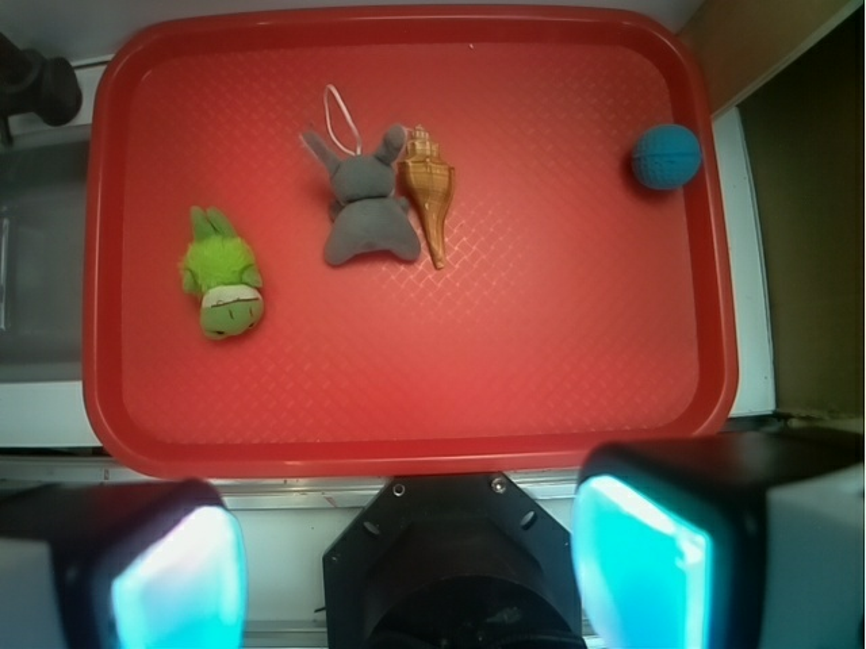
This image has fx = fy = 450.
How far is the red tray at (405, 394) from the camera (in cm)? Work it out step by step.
Physical size: about 41.1 cm
Edge pixels: (87, 247), (724, 234)
Apparent size = sqrt((724 - 87)^2 + (247 - 234)^2) = 637 px
Depth = focal length * physical size / apparent size = 450 * 41.1 / 637 = 29.0 cm
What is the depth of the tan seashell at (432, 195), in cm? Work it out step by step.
Physical size: about 2.8 cm
Edge pixels: (411, 204), (453, 187)
Apparent size = sqrt((453 - 411)^2 + (204 - 187)^2) = 45 px
Depth = focal length * physical size / apparent size = 450 * 2.8 / 45 = 28.0 cm
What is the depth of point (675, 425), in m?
0.28
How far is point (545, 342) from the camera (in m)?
0.29
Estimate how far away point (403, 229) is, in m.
0.26
